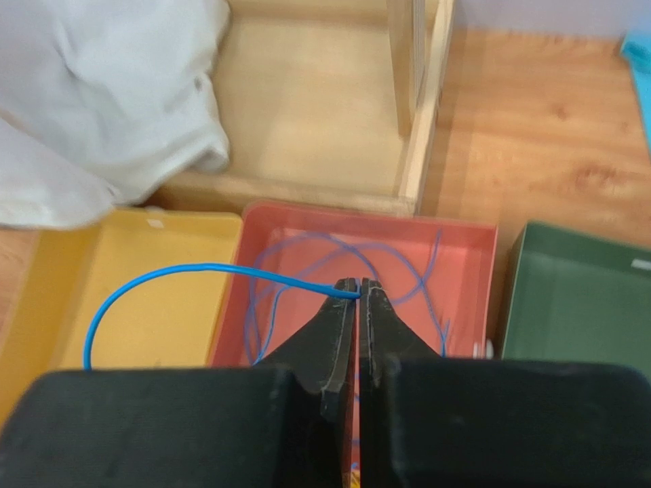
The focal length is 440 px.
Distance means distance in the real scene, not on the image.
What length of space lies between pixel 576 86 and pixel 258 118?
31.0 centimetres

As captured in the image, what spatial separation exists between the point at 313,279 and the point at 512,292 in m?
0.17

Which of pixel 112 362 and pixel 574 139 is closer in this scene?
pixel 574 139

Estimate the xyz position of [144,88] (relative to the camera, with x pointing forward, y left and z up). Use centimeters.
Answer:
(41.8, 16.9, 14.5)

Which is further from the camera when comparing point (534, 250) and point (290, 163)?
point (290, 163)

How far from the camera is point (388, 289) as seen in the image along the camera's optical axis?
1.232 feet

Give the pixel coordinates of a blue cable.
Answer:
(184, 268)

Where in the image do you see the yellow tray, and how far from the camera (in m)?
(151, 306), 0.416 m

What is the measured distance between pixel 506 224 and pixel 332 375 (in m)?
0.34

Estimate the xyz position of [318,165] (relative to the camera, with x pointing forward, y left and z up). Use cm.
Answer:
(41.8, 0.6, 7.5)

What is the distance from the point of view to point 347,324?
0.332ft

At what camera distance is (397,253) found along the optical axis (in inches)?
15.04

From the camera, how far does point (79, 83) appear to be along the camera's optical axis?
0.42 meters

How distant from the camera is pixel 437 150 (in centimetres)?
40.5

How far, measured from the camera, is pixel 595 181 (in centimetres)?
36.7

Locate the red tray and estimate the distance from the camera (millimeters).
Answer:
(366, 221), 353 millimeters

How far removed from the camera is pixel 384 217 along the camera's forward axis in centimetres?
34.1

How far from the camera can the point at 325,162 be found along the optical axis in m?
0.42

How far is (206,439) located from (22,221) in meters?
0.30

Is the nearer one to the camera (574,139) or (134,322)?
(574,139)
